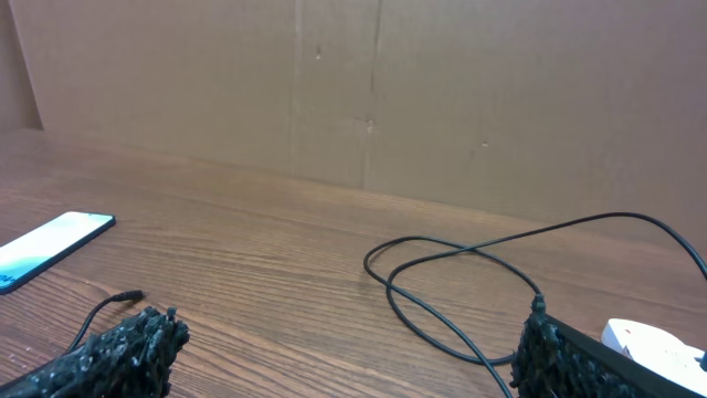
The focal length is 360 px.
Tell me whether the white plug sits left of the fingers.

No.

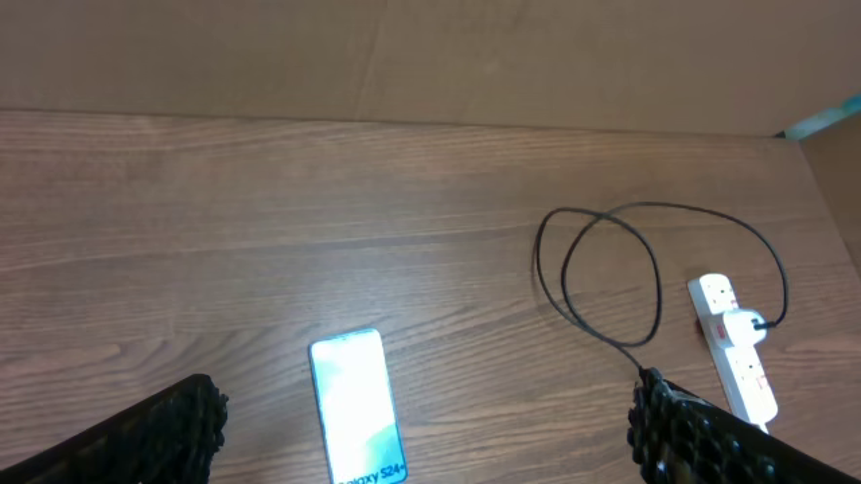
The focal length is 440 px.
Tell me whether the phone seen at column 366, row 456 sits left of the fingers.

Yes.

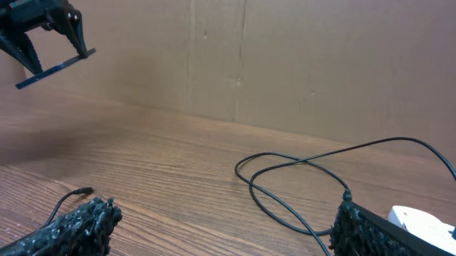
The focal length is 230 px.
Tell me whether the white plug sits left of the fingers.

No.

